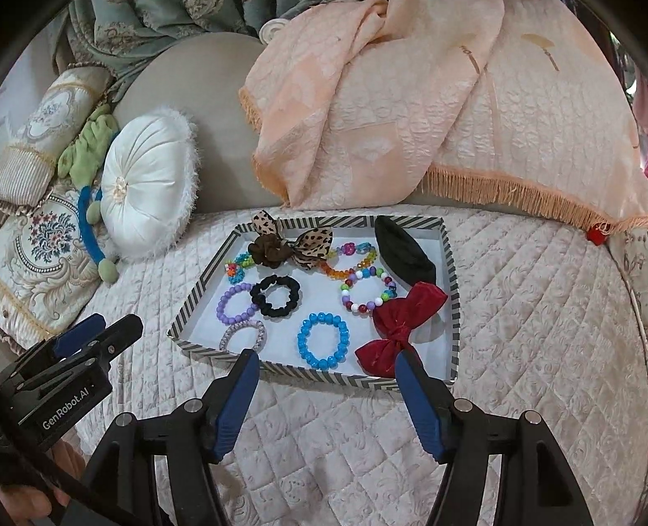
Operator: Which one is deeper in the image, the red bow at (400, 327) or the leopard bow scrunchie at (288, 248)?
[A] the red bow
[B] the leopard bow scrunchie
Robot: B
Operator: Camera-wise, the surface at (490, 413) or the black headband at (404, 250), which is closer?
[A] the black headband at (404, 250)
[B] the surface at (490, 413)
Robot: B
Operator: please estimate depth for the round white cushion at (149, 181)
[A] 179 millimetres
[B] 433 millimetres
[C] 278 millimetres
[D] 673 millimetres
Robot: B
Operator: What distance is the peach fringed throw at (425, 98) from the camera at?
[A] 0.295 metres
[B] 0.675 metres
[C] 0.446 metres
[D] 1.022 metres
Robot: A
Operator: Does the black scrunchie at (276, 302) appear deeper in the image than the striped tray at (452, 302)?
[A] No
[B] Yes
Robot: B
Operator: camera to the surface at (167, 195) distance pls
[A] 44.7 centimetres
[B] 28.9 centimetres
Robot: A
